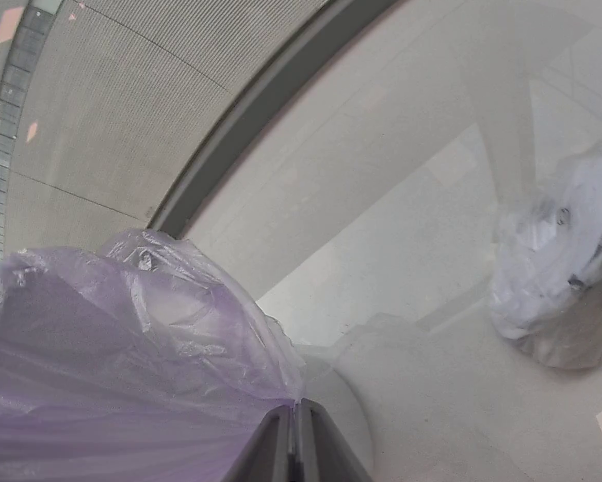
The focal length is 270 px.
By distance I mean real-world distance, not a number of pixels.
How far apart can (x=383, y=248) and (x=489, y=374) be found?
13.1cm

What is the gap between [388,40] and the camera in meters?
0.33

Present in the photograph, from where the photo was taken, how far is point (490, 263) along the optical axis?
0.17 metres

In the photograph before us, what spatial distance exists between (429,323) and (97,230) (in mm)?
781

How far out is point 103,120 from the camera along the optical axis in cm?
44.9

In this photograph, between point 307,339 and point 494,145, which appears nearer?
point 494,145

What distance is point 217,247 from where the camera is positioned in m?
0.45

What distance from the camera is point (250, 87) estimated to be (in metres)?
0.49

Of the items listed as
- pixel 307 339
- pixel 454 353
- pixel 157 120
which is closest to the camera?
pixel 454 353

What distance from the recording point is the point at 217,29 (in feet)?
1.33

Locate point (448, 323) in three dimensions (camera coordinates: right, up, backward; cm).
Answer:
(10.7, -5.7, -17.2)

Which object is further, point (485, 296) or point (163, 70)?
point (163, 70)

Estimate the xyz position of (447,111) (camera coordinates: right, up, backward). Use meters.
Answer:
(0.142, 0.129, -0.232)

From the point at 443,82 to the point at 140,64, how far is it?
496mm

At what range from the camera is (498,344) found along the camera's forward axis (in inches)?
5.64

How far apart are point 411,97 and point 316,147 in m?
0.13

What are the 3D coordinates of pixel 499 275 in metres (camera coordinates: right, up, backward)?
(0.118, -0.018, -0.136)

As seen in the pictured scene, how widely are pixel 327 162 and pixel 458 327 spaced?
23.7cm

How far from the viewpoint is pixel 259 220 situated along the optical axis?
0.38 metres

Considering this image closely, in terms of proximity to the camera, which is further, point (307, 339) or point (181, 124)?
point (181, 124)

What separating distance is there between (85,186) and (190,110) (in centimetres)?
31.2

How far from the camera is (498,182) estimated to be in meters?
0.18

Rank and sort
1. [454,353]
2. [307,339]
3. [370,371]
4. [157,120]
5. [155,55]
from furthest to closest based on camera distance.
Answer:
[157,120] → [155,55] → [307,339] → [370,371] → [454,353]
